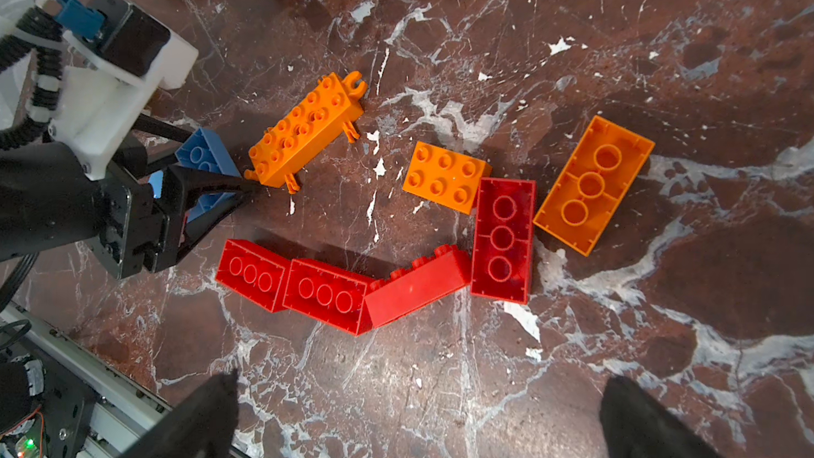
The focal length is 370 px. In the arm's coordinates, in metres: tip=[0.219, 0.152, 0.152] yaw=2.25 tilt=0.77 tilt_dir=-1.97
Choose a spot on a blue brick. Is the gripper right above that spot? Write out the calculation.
Blue brick: at (202, 152)
Going straight down, the gripper lands at: (509, 313)
Gap right in the image ≈ -0.234 m
Gap up in the image ≈ 0.109 m
Image right, in the arm's axes = (cos(yaw), sin(yaw)) = (cos(2.25), sin(2.25)) = (-0.628, 0.778)
Image up, in the arm's axes = (-sin(yaw), cos(yaw)) = (-0.778, -0.628)
Move = gap right · image right + gap up · image up = -0.234 · (-0.628, 0.778) + 0.109 · (-0.778, -0.628) = (0.062, -0.251) m
New position = tip + move = (0.219, 0.152) + (0.062, -0.251) = (0.281, -0.099) m
Distance to move = √(0.062² + (-0.251)²) = 0.259 m
Lined up (within 0.02 m)? 0.259 ≥ 0.02, so no
